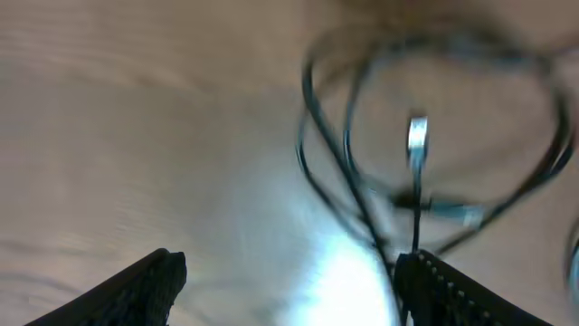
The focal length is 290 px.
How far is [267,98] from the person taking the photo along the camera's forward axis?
25.0cm

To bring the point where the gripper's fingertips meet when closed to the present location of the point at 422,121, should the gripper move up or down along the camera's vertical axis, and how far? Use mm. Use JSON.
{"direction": "up", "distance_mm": 66}

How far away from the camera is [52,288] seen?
0.34 metres

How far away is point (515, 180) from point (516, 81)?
74mm

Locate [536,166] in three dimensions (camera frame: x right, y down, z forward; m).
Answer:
(0.185, 0.002, 0.220)

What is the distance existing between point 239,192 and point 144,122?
11.2 centimetres

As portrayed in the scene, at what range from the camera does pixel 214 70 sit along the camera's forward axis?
0.25 m

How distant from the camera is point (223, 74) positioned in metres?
0.25

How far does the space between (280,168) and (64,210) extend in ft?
0.81

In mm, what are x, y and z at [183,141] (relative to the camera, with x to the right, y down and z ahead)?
(-100, -20, 272)

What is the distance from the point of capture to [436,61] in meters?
0.22

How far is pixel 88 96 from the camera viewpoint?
11.15 inches

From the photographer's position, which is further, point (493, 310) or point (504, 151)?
point (504, 151)

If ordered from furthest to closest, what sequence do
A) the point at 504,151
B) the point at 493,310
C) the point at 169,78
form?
the point at 169,78, the point at 504,151, the point at 493,310

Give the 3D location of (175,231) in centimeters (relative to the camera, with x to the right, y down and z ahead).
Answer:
(-11.5, 6.8, 29.2)

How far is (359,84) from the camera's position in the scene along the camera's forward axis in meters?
0.23

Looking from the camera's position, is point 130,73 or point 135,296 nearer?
point 135,296

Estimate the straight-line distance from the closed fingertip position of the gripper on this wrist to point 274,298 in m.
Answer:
0.21

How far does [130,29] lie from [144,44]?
0.02 meters

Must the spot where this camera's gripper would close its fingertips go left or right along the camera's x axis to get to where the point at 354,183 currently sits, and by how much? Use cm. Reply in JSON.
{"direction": "right", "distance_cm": 5.4}

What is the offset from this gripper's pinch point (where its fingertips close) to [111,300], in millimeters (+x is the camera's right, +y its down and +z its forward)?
(-37, -5, -34)

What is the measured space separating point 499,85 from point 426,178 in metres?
0.09

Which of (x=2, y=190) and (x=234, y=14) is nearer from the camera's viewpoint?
(x=234, y=14)

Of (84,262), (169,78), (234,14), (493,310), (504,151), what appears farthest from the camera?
(84,262)

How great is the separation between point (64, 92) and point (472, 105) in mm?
369

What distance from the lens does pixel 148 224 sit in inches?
11.66

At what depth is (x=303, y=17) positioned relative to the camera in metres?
0.23
